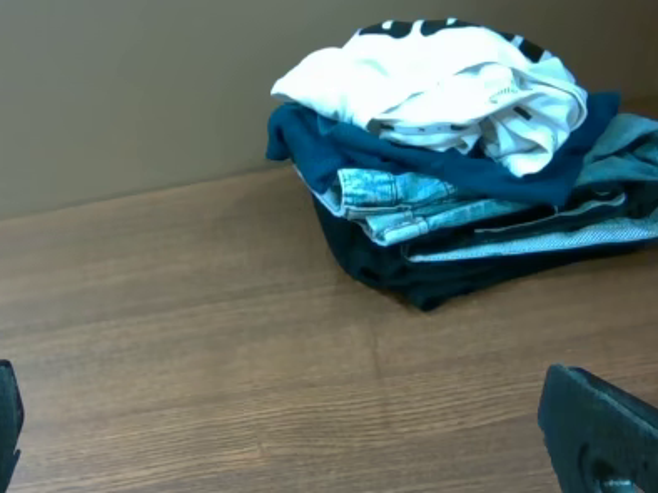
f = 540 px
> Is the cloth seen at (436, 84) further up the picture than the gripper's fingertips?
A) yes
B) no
A)
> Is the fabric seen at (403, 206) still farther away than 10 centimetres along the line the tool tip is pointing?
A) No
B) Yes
B)
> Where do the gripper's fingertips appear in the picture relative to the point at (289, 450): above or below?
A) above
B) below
A)
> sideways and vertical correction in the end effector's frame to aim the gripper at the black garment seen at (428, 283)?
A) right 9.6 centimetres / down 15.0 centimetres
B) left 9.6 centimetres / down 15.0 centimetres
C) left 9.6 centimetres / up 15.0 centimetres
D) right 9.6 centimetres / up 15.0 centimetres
A)
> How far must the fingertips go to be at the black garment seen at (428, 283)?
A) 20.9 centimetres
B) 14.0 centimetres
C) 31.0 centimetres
C)
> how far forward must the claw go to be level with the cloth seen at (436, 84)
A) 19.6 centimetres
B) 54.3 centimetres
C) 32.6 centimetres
C)
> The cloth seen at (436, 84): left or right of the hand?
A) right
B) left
A)
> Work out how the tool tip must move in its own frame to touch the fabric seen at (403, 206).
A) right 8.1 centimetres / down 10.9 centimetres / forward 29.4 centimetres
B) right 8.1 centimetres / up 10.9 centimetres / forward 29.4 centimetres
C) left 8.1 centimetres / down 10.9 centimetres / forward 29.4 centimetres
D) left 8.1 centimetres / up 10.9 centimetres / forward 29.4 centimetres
A)
